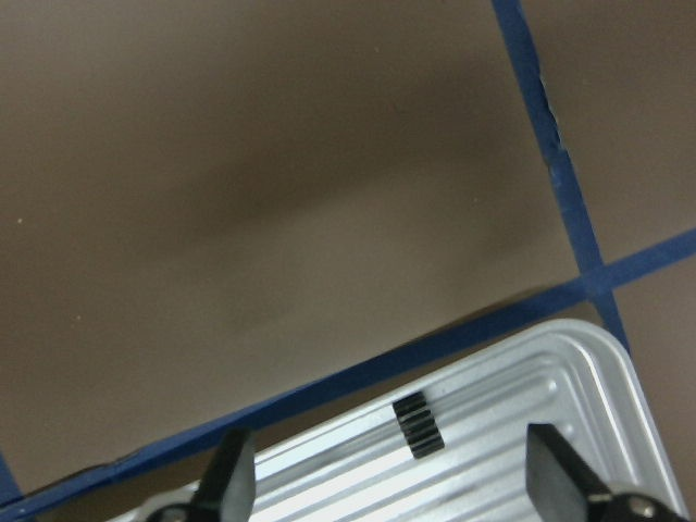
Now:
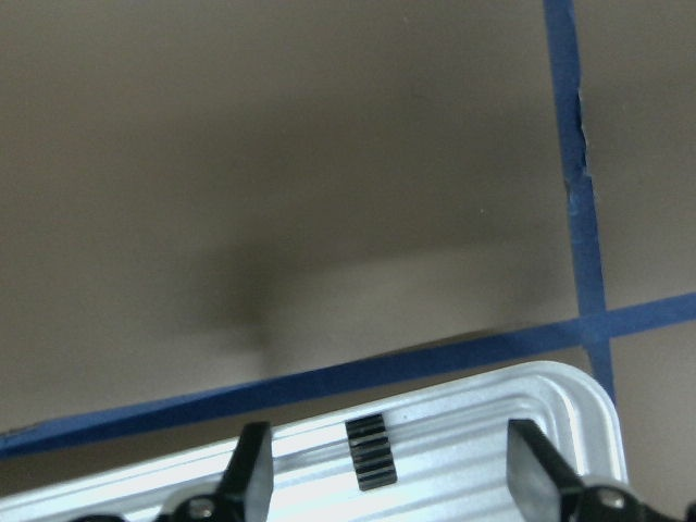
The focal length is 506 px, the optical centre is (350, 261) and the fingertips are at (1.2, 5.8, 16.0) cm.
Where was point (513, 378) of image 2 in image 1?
[532, 340]
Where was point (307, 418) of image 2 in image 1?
[358, 406]
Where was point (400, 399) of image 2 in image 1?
[435, 376]
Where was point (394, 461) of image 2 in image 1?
[439, 430]
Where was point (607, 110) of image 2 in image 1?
[569, 86]
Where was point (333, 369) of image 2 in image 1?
[373, 360]
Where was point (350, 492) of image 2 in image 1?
[406, 462]
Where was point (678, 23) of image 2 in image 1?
out of view
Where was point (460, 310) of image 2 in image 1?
[473, 289]
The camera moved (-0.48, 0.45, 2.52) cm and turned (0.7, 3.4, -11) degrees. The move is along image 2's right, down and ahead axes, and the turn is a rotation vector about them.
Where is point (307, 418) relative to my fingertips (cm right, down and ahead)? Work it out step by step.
In image 1: (358, 406)
Lens distortion: small, but the point shifts too little to triangulate reliably
Depth by eye ≈ 15.8 cm
Right of the camera = (x − centre x) × depth ÷ focal length = (307 − 350) × 15.8 ÷ 506 = -1.3 cm
Down from the camera = (y − centre y) × depth ÷ focal length = (418 − 261) × 15.8 ÷ 506 = 4.9 cm
From the fingertips = (right, down, depth) − fingertips = (-1.3, 4.9, 15.8) − (1.2, 5.8, 16.0) = (-2.5, -0.9, -0.2) cm
Would closing now pinch that exact spot? maybe
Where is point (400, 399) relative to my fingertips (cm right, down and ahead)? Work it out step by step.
In image 1: (435, 376)
Lens distortion: small
With the camera's turn undone = (435, 376) rotated by (-0.7, -3.4, 11) degrees = (381, 393)
Disparity in x = 381 − 400 = -19 px
Pixels from centre = 381 − 350 = 31 px
Depth = (focal length × move right − pixels from centre × move ahead) ÷ disparity = (506 × (-0.48) − 31 × 2.52) ÷ (-19) = (-242.88 − 78.12) ÷ (-19) = -321 ÷ (-19) = 16.9 cm
Right of the camera = (x − centre x) × depth ÷ focal length = (400 − 350) × 16.9 ÷ 506 = 1.7 cm
Down from the camera = (y − centre y) × depth ÷ focal length = (399 − 261) × 16.9 ÷ 506 = 4.6 cm
From the fingertips = (right, down, depth) − fingertips = (1.7, 4.6, 16.9) − (1.2, 5.8, 16.0) = (0.5, -1.2, 0.9) cm
Would closing now pinch that exact spot? maybe
